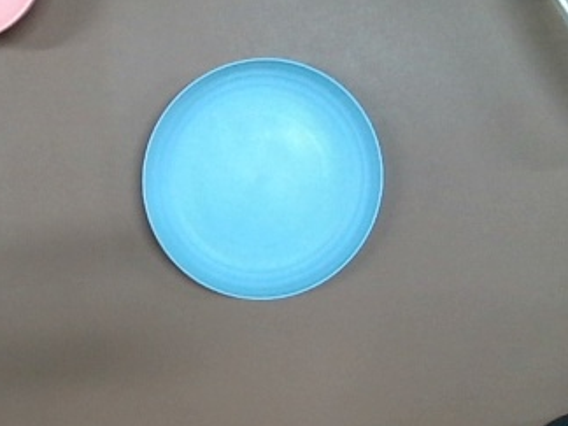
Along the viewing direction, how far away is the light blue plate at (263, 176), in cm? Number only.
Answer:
59.6
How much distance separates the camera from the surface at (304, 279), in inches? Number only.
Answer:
23.8
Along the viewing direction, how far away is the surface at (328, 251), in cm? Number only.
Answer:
60.4
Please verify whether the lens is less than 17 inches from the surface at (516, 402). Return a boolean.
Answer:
False
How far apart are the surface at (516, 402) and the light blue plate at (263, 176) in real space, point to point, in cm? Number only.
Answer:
31.1
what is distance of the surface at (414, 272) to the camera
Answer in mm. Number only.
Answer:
621
